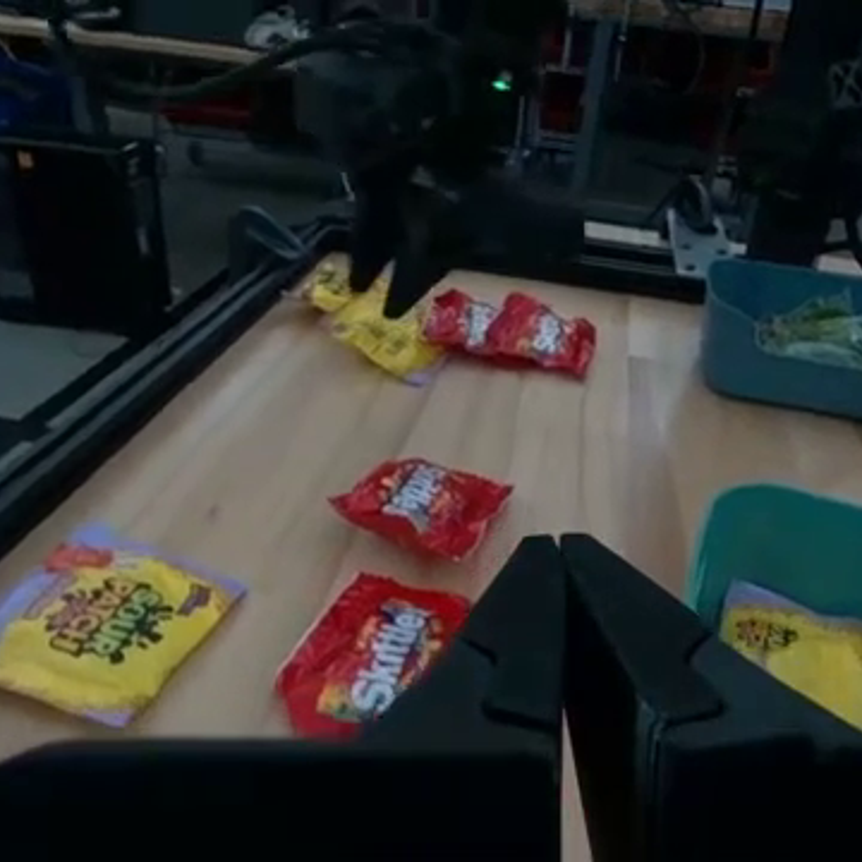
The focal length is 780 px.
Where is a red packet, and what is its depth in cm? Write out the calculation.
Location: (425, 504)
Edge pixels: (359, 483), (486, 526)
Apparent size = √((486 - 359)² + (526 - 483)²) = 134 px
Real size ≈ 5.7 cm
Depth = focal length · real size / apparent size = 780 · 5.7 / 134 = 33.2 cm
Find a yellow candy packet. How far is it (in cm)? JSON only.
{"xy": [111, 611], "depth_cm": 27.5}
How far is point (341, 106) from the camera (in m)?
0.328
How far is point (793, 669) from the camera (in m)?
0.255
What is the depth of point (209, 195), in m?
3.237
